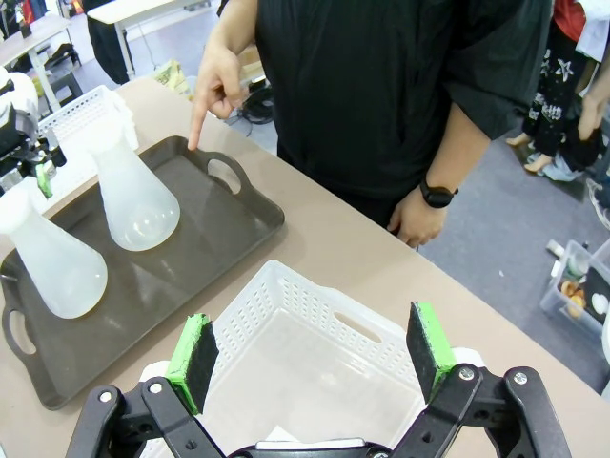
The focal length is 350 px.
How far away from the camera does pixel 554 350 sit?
3.929 feet

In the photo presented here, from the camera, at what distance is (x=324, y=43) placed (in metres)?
0.403

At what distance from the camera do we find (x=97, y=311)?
0.384m

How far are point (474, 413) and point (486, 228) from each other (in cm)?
174.2

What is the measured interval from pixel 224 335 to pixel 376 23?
0.391m

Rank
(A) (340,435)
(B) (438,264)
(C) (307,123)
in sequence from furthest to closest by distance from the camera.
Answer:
(B) (438,264) → (C) (307,123) → (A) (340,435)

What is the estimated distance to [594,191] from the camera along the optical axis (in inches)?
69.68

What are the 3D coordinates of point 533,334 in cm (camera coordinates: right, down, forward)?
(100.3, 42.7, 125.3)

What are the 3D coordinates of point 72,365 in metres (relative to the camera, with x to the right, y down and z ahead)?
(-0.286, 0.158, 0.337)

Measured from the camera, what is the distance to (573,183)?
1.815 meters

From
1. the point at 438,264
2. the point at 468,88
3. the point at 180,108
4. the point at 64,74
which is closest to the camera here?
the point at 468,88

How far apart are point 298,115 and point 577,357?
1.582m

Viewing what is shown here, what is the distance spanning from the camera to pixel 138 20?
126.2 cm

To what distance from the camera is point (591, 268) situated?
1263 millimetres

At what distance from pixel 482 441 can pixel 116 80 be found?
2309 mm

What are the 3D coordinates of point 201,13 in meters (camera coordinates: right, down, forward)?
(-1.317, -2.826, 3.605)

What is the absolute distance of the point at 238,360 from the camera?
0.354 meters

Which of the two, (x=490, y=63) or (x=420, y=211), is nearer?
(x=490, y=63)

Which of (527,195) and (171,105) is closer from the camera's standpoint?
(171,105)

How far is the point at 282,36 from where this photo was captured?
1.443 feet

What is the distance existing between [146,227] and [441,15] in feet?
1.485

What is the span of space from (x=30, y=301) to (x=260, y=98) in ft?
6.549

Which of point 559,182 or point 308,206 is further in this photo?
point 559,182
